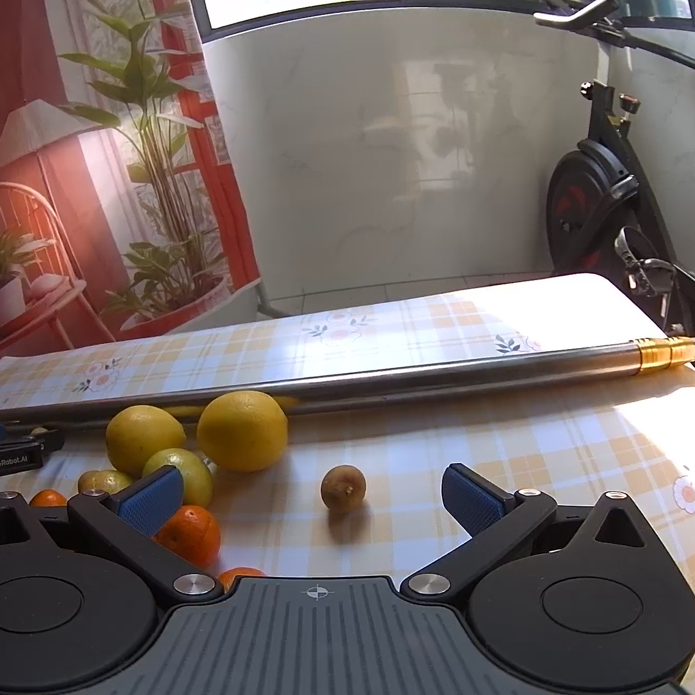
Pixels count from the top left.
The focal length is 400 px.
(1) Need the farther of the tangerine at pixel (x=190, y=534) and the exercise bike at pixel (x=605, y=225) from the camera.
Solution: The exercise bike is deeper.
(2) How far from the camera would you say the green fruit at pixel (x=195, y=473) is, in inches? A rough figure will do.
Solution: The green fruit at pixel (x=195, y=473) sits about 9in away.
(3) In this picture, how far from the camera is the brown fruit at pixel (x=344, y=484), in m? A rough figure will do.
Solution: Depth: 0.23m.
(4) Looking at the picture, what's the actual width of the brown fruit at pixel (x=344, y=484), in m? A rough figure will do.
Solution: Approximately 0.03m.
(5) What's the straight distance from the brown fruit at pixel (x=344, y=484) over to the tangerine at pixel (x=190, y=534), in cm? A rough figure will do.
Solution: Close to 9cm.
